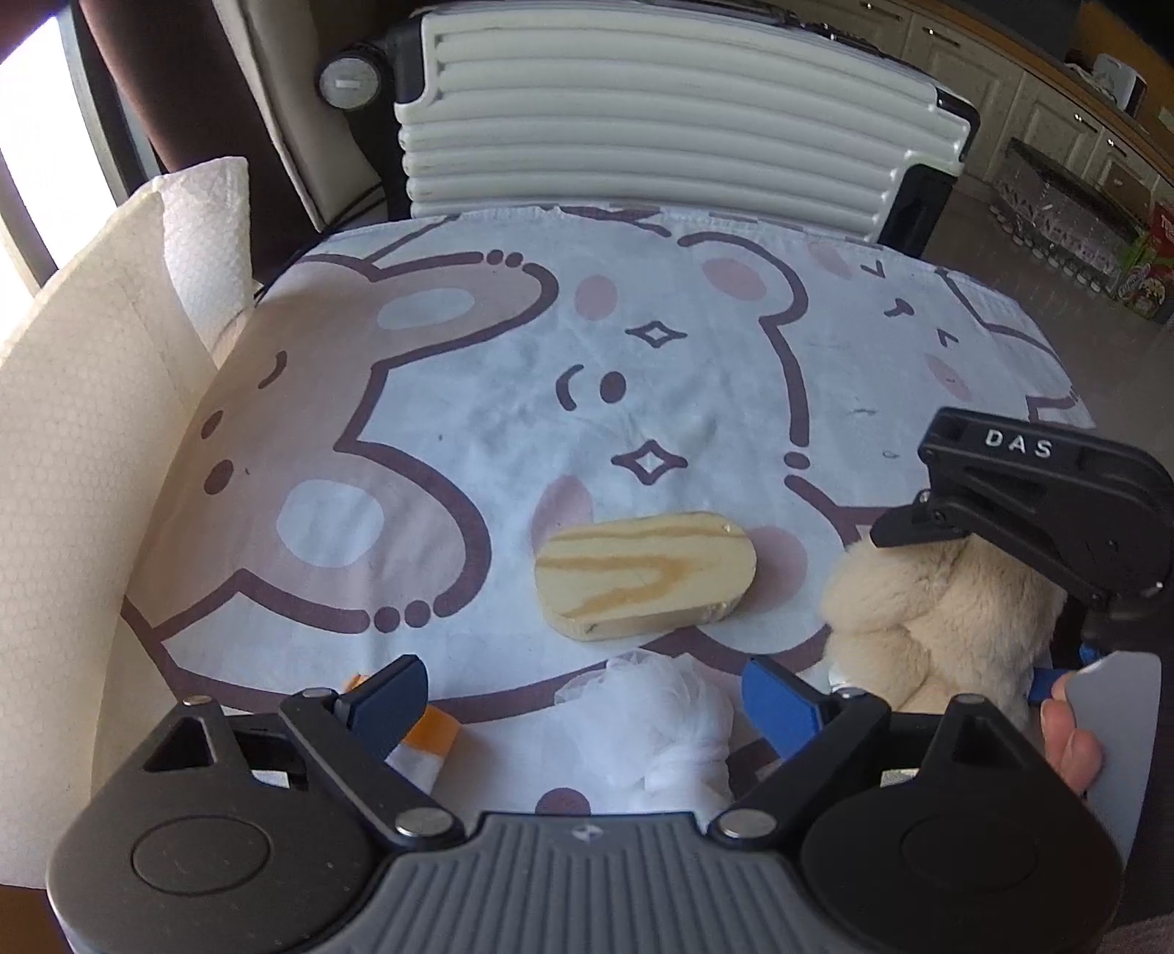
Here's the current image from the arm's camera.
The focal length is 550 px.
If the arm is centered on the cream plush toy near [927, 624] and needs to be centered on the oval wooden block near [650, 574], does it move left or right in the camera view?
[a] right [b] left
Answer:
[b]
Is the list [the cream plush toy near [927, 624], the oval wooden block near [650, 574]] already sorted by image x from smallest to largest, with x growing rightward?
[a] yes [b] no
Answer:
[b]
